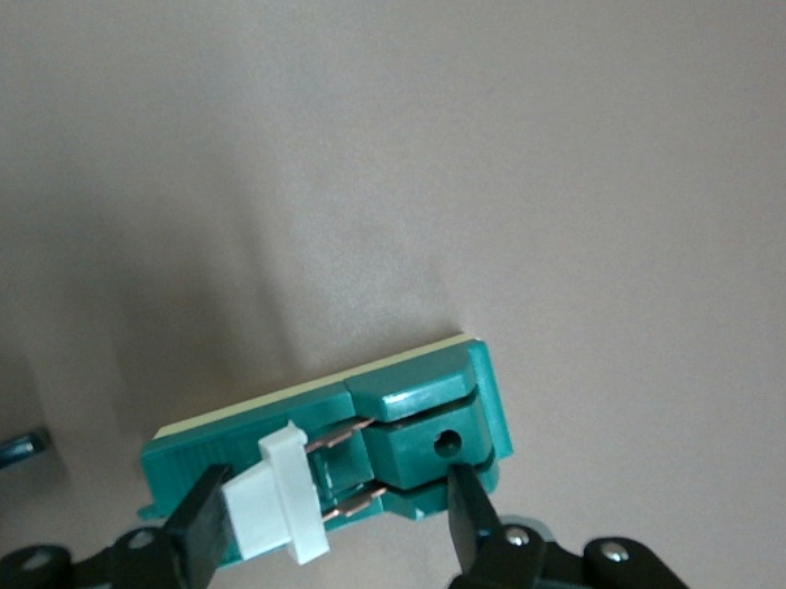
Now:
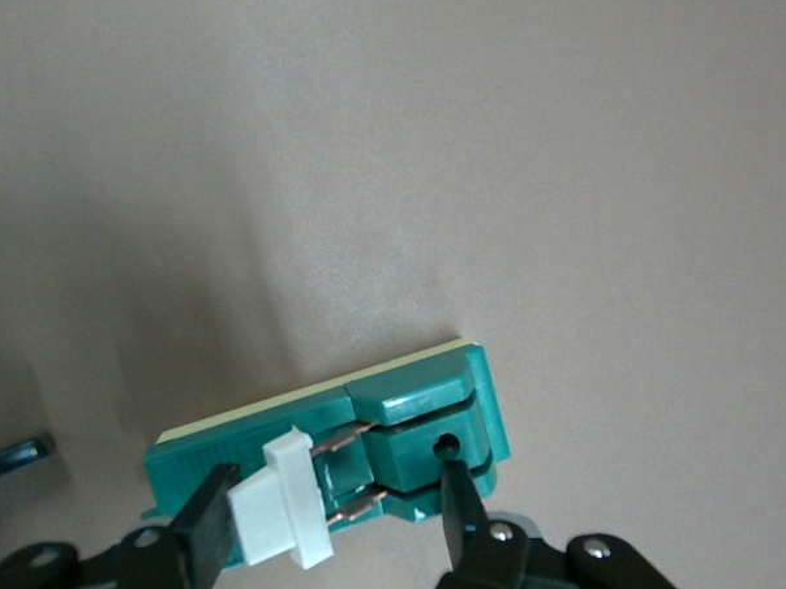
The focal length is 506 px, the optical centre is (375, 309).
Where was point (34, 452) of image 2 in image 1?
[30, 448]
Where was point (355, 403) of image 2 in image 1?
[355, 399]
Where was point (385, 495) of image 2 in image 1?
[384, 492]
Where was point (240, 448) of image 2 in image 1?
[238, 444]
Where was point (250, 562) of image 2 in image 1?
[245, 557]
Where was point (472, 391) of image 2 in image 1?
[474, 387]
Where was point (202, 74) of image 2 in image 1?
[201, 64]
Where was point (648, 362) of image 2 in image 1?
[654, 359]
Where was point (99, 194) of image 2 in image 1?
[96, 186]
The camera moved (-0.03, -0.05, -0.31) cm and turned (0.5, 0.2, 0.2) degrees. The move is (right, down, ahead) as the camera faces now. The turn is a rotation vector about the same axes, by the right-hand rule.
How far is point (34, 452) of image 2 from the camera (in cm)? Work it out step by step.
In image 1: (30, 448)
Lens distortion: small
Without the rotation = (30, 448) rotated by (-0.5, -0.2, -0.2) degrees = (27, 454)
Disparity in x = 27 - 34 = -7 px, too small to triangulate
Estimated depth: about 16.5 cm
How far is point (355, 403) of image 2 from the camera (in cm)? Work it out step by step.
In image 1: (355, 399)
Lens distortion: small
Without the rotation = (355, 399) rotated by (-0.5, -0.2, -0.2) degrees = (354, 404)
Disparity in x = 354 - 355 = -1 px, too small to triangulate
Estimated depth: about 16.4 cm
